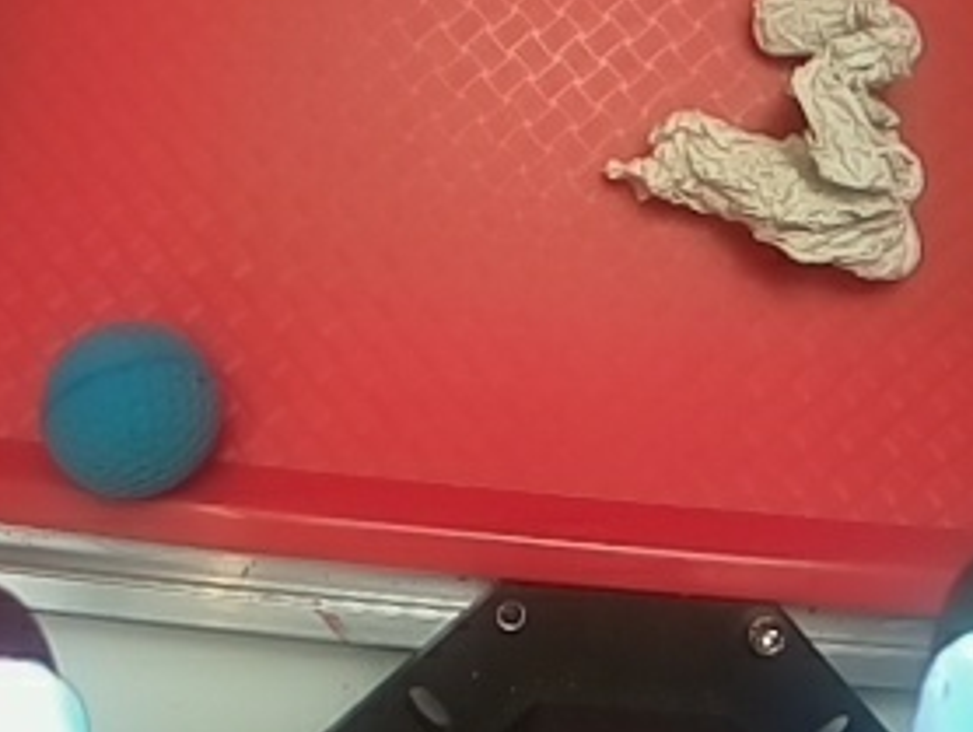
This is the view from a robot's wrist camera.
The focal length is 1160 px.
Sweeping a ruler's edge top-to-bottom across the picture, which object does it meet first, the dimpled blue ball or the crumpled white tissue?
The crumpled white tissue.
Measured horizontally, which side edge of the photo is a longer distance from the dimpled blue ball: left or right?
Right.
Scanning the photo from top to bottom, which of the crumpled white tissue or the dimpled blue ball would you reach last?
The dimpled blue ball.
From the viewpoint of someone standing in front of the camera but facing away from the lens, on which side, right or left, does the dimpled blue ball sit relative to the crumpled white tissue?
Left.
